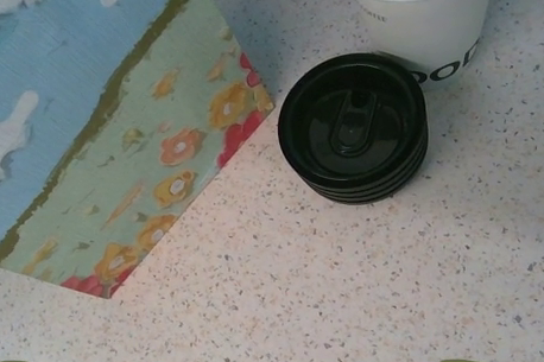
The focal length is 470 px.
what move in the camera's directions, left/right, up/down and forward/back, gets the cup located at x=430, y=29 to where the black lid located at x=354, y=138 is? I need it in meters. left 0.032, down 0.055 and forward 0.040
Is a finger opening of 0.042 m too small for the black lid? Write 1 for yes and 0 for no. 1
